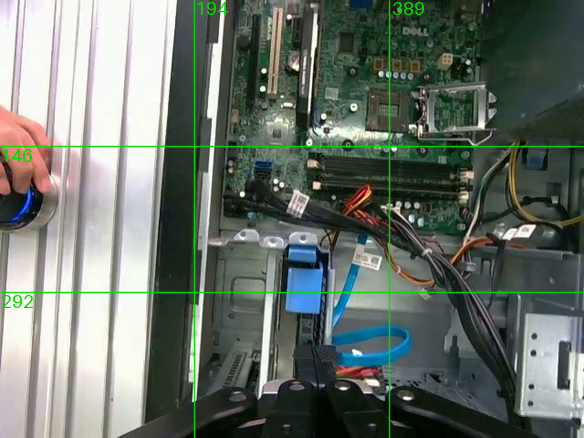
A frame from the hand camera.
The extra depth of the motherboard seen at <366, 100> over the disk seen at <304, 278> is 14.4 centimeters.
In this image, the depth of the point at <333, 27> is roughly 36.7 centimeters.
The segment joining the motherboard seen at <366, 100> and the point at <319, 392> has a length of 30.7 centimeters.
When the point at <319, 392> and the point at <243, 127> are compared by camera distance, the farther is the point at <243, 127>.
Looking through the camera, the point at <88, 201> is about 38.1 centimeters away.
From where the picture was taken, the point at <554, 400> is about 21.3 centimeters away.
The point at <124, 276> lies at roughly 38.0 centimeters from the camera.
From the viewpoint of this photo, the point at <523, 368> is 21.4 centimeters away.
